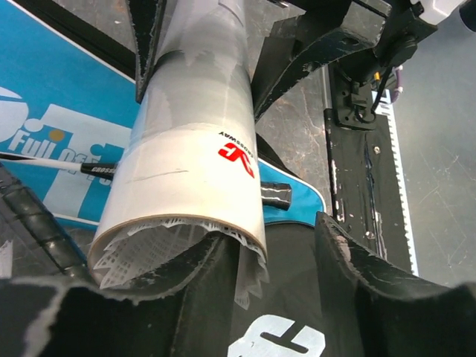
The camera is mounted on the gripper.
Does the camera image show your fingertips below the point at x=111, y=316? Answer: No.
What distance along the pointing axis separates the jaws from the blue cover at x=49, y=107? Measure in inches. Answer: Roughly 6.2 in.
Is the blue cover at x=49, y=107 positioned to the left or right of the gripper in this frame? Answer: Left.
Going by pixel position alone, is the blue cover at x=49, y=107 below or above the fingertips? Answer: Above.
